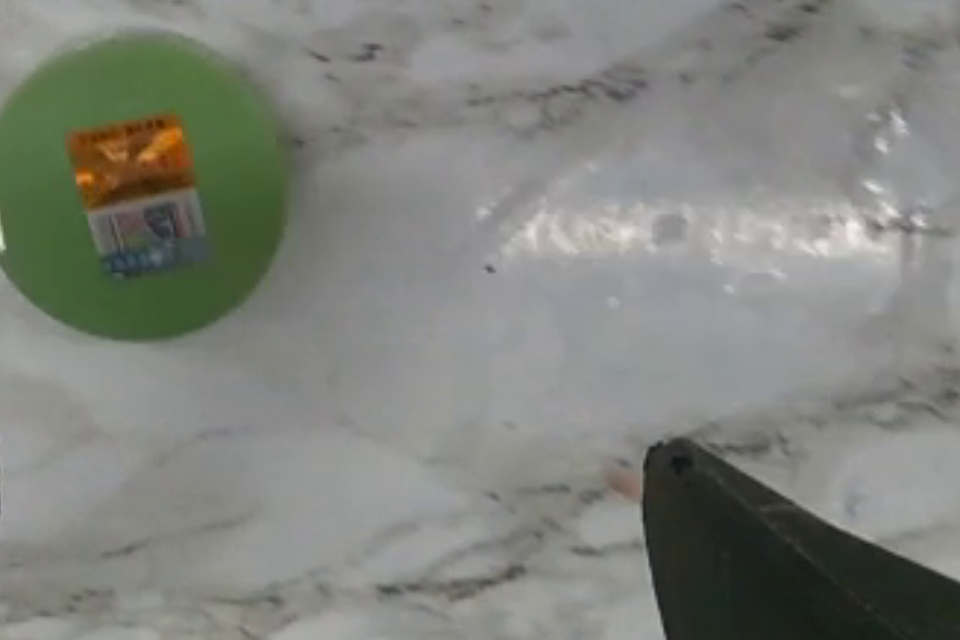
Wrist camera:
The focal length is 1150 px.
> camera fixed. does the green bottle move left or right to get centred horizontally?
right
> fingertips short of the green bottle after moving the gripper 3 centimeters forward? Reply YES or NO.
YES.
